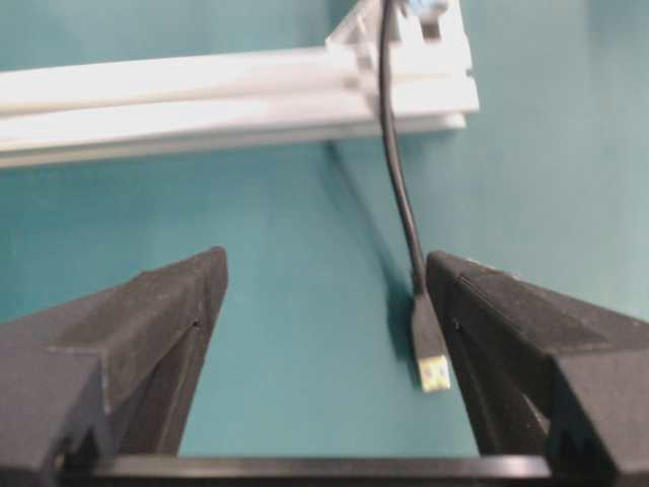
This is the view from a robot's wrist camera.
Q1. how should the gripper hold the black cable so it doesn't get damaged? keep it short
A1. gently, by the connector body

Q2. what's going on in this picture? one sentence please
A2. an open dark gripper is over a teal surface, with a black cable ending in a small connector hanging across a long white bar.

Q3. In this image, is the spot at pixel (217, 426) over 20 centimetres away from the camera?
A3. yes

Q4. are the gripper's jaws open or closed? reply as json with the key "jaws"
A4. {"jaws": "open"}

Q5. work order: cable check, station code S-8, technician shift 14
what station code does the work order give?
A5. S-8

